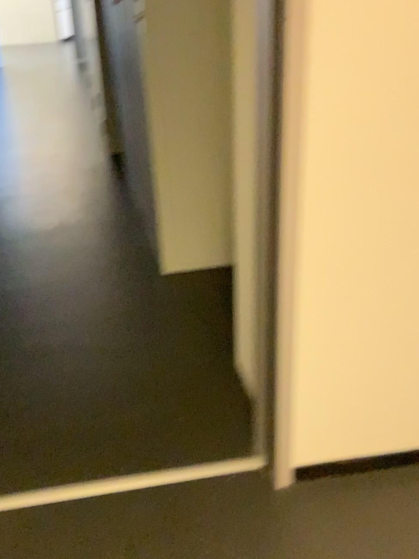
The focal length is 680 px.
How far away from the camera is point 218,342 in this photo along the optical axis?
2.29m

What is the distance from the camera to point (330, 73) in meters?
1.26

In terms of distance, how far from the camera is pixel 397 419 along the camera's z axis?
1.64 m

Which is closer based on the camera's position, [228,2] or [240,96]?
[240,96]

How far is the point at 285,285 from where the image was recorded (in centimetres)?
142

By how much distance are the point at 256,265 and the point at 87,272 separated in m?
1.49

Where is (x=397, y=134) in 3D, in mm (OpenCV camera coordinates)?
(359, -276, 1338)

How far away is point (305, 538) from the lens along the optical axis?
1.49 metres

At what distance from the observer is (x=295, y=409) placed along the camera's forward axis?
1557 mm

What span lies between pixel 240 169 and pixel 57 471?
0.88 metres

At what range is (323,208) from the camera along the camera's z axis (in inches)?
53.9

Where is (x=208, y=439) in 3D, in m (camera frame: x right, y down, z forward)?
(0.00, 0.42, 1.81)

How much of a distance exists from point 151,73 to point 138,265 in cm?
81

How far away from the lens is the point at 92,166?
428cm

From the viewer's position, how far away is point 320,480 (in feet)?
5.44

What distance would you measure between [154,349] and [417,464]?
0.93m

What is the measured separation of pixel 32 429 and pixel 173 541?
0.58 meters

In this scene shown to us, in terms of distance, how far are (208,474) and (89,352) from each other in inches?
29.1

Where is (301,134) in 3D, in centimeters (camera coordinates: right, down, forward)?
(17, -27, 129)
